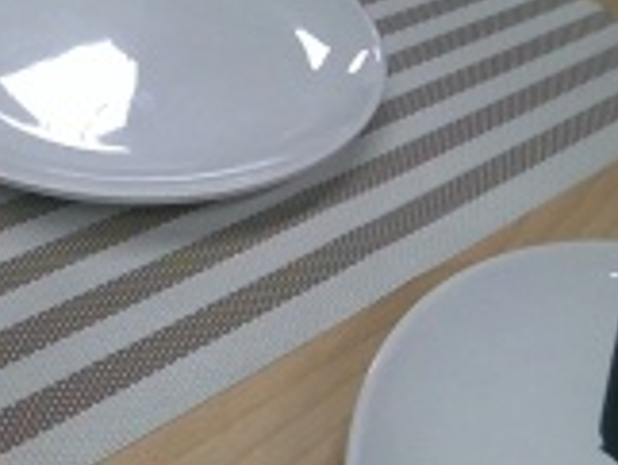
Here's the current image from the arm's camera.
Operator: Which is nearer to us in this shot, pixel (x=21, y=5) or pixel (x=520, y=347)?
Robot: pixel (x=520, y=347)
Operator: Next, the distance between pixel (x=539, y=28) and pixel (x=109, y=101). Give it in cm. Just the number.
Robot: 21.3
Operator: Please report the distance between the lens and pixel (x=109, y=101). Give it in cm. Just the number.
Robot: 29.2
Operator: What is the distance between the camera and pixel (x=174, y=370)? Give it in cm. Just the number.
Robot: 22.2
